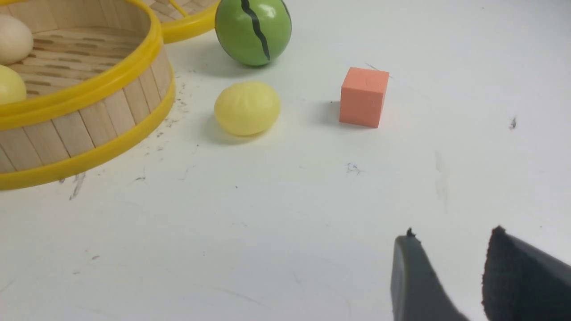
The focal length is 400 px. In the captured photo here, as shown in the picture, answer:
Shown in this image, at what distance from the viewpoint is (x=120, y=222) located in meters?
0.274

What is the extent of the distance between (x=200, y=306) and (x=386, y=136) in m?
0.195

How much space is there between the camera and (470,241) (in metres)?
0.253

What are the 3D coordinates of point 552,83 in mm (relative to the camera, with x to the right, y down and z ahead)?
(243, -80, 381)

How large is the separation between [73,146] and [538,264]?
0.987 ft

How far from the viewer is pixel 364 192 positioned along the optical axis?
0.942ft

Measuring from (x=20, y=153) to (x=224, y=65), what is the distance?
8.24 inches

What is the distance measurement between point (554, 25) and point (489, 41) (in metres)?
0.095

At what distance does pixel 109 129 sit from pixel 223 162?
0.089m

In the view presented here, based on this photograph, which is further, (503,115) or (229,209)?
(503,115)

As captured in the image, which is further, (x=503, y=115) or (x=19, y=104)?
(x=503, y=115)

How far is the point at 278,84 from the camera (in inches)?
15.58

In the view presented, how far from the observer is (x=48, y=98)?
0.270 meters

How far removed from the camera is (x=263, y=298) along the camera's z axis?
230 millimetres

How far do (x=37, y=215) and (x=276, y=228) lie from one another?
0.167m

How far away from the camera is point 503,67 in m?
0.404

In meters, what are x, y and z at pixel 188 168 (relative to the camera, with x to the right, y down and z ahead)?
(-0.081, 0.001, 0.311)

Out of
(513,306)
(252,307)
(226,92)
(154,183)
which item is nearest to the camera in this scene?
(513,306)

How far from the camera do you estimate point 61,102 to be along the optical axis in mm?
273

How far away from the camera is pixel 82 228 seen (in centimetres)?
27.1

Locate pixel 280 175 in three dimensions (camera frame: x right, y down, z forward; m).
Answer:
(-0.010, 0.006, 0.302)

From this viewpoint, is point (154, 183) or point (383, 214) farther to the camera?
point (154, 183)

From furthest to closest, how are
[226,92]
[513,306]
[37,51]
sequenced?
[37,51]
[226,92]
[513,306]
